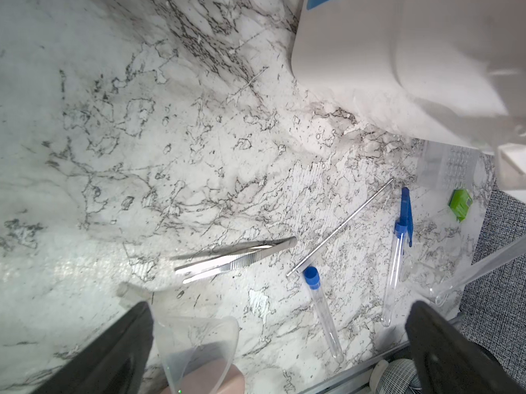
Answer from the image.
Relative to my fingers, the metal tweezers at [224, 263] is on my left.
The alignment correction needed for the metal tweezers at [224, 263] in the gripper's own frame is 1.7 in left and 2.9 in down.
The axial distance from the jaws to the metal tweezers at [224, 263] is 3.9 in.
